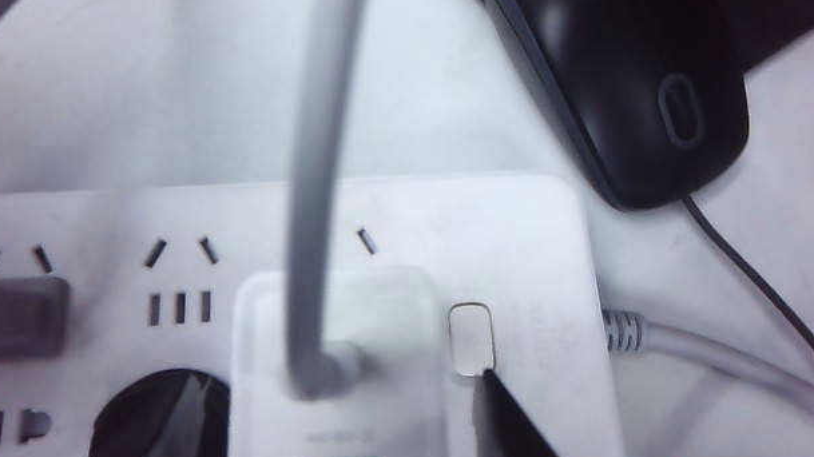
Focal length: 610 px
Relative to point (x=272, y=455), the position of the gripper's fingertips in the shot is higher.
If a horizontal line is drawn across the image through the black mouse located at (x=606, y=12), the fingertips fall below it.
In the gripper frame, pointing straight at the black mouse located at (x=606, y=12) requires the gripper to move up.
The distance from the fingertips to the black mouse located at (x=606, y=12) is 13.2 centimetres.
